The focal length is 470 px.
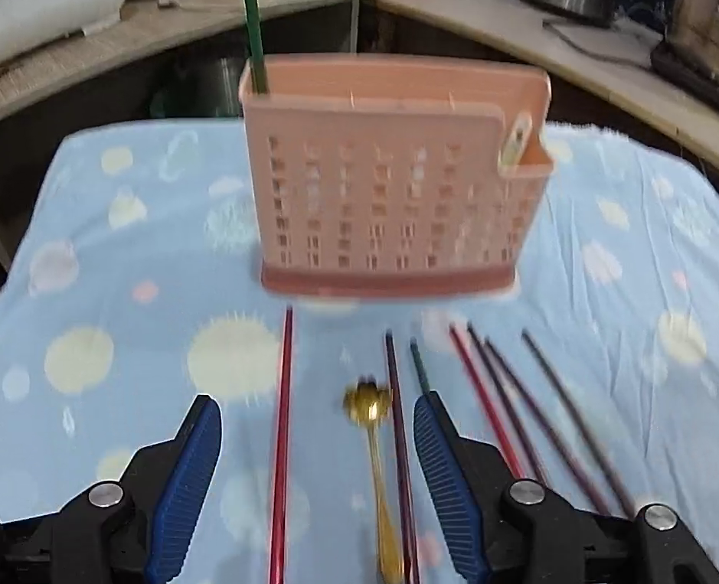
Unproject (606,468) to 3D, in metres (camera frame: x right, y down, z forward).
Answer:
(0.156, 0.110, 0.251)

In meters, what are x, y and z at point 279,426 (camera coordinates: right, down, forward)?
(-0.045, 0.078, 0.261)

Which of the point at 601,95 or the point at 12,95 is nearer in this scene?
the point at 12,95

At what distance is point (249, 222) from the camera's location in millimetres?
367

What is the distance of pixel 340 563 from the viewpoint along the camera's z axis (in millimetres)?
213

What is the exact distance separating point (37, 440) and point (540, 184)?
34.9cm

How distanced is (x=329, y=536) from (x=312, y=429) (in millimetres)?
64

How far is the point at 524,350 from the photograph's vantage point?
12.02 inches

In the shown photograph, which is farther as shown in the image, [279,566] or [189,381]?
[189,381]

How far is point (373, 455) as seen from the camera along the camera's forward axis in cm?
25.5

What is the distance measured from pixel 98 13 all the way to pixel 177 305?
53.3 cm

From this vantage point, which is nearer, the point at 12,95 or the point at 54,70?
the point at 12,95

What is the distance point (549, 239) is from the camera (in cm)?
37.7

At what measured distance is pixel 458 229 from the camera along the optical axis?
0.948 ft

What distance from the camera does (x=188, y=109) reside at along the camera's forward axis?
821 millimetres

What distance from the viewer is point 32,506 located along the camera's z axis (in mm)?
202

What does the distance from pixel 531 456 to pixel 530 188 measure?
0.161 meters

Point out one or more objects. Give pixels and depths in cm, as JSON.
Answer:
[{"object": "spoon", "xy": [379, 471], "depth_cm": 24.9}, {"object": "holder", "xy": [389, 182], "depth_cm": 25.7}, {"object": "table", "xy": [130, 256], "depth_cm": 33.4}, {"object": "counter", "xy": [499, 17], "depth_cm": 74.6}]
